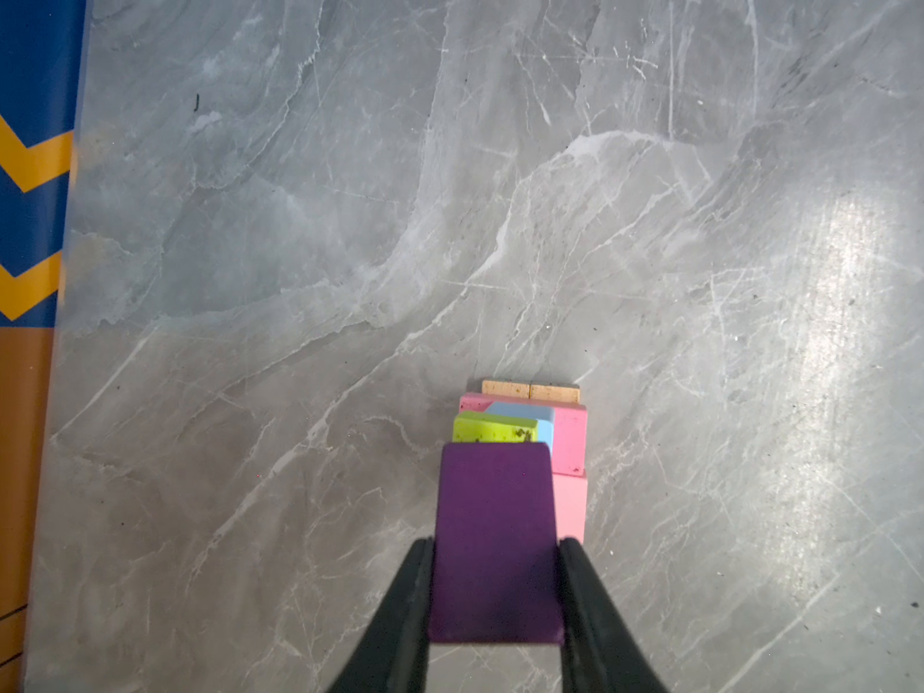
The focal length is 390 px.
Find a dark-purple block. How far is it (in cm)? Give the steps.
Position in the image: (496, 602)
Edges: (435, 542), (556, 543)
Apparent span = √((556 - 435)² + (543 - 542)²) = 121 px
Actual span ≈ 2.8 cm
Depth = focal length · actual span / apparent span = 390 · 2.8 / 121 = 9.0 cm
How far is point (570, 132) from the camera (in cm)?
20.5
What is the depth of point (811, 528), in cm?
18.8
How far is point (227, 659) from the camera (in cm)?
24.5
